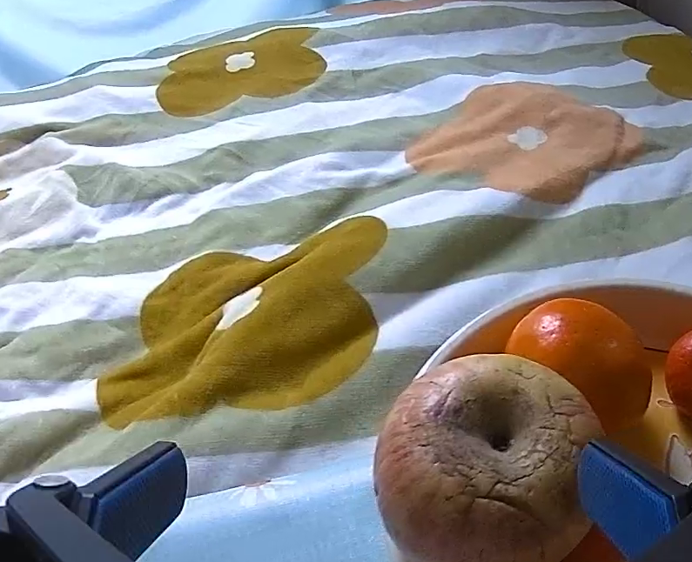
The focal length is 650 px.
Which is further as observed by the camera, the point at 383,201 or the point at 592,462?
the point at 383,201

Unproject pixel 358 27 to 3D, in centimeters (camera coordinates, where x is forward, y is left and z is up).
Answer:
(101.6, -1.7, 41.8)

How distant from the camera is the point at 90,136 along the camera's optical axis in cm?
87.2

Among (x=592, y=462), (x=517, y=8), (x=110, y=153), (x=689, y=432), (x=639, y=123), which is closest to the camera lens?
(x=592, y=462)

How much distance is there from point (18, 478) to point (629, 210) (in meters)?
0.649

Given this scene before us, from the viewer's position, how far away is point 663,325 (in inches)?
10.50

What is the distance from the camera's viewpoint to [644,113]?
781mm

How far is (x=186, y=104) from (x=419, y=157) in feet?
1.212

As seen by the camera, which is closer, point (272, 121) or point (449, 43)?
point (272, 121)

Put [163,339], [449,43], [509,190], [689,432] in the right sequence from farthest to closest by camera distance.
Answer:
[449,43]
[509,190]
[163,339]
[689,432]

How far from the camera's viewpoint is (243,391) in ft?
1.708

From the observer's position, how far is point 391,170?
74.8 cm

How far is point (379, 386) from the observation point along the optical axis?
511 mm

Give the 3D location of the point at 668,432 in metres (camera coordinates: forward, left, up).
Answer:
(0.244, -0.135, -0.064)

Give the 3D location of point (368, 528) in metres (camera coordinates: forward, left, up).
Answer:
(0.240, -0.008, -0.096)

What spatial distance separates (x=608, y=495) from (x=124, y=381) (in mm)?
506

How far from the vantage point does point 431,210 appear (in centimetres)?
64.7

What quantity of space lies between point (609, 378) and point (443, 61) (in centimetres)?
79.4

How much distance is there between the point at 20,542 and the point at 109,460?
0.424m

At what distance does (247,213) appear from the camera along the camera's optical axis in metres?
0.717

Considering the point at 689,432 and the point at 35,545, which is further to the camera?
the point at 689,432

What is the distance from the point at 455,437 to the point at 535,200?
20.66 inches

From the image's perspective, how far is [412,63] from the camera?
0.925 meters
